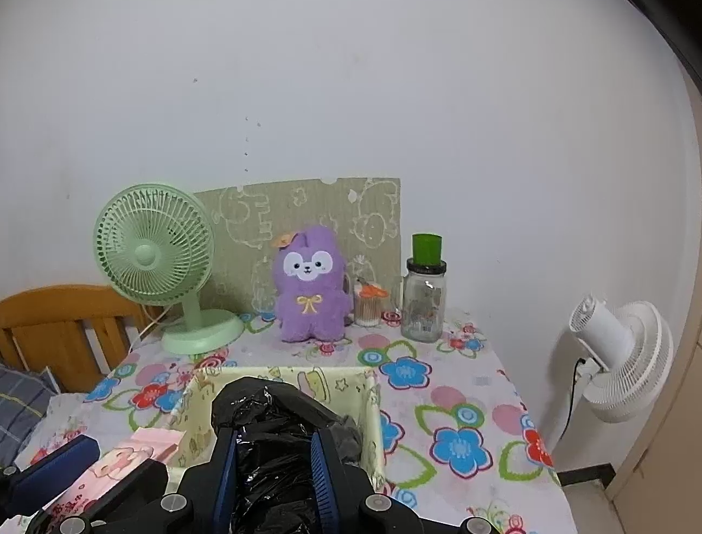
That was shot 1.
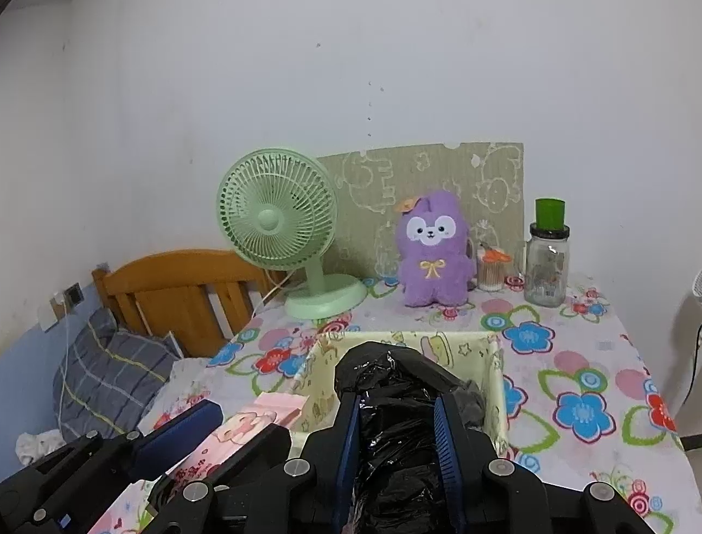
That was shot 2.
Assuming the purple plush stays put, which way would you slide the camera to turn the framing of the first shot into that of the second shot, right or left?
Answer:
left
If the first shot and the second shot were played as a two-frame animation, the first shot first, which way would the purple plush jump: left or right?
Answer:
right
